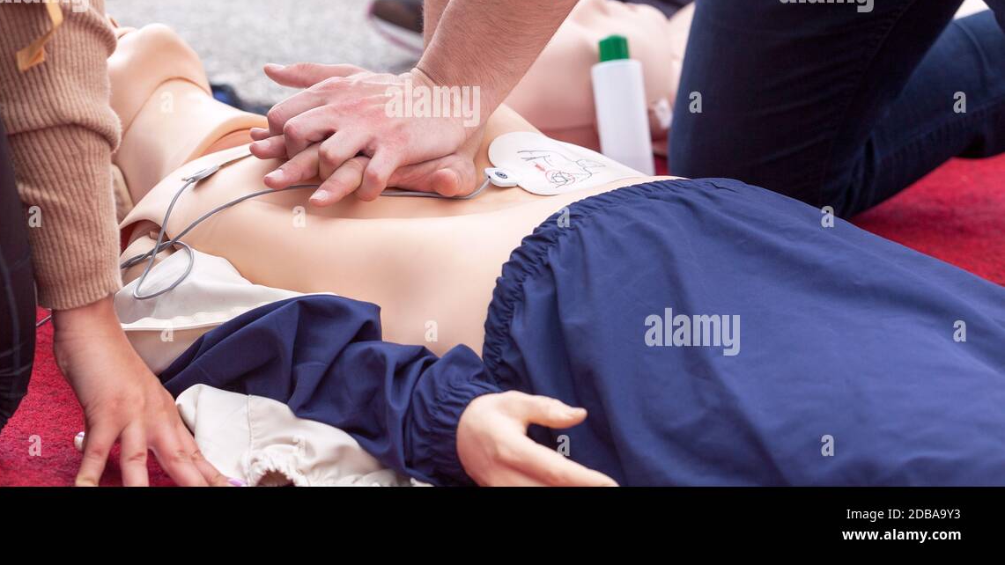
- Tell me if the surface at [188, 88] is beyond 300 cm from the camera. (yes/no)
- no
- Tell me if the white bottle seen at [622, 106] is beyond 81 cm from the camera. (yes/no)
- yes
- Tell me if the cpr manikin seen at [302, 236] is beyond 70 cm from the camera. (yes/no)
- yes
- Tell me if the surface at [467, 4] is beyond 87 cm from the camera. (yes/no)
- yes
